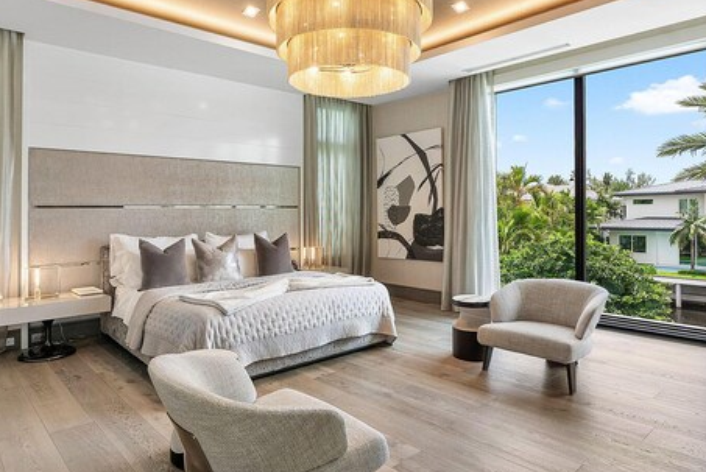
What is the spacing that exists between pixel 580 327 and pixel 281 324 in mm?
2137

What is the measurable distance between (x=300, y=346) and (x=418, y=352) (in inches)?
44.4

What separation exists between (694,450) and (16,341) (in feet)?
16.6

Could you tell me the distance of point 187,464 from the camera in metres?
1.79

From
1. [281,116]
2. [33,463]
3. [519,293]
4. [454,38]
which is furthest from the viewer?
[281,116]

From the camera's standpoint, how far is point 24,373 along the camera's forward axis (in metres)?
3.61

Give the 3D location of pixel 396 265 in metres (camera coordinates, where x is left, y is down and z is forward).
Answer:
(-0.62, 0.42, 6.83)

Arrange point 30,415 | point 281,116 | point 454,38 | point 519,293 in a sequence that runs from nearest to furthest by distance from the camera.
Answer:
point 30,415
point 519,293
point 454,38
point 281,116

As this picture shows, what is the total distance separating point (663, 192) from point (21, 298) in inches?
235

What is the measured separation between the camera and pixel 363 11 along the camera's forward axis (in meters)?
2.48

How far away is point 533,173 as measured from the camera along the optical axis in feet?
18.3

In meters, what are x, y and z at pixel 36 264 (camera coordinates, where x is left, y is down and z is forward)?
(2.90, 0.25, 4.27)

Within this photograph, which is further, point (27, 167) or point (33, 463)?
point (27, 167)

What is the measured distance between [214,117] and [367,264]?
3091mm

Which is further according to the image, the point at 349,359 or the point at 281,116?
the point at 281,116

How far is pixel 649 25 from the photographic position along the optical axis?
403 centimetres

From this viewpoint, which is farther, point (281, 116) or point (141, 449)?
point (281, 116)

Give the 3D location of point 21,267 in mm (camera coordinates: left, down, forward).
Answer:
(2980, 275, 4172)

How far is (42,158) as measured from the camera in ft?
14.0

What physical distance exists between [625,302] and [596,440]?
288 cm

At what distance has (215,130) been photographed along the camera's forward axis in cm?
541

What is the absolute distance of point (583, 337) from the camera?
3.30 metres

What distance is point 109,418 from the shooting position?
288 centimetres
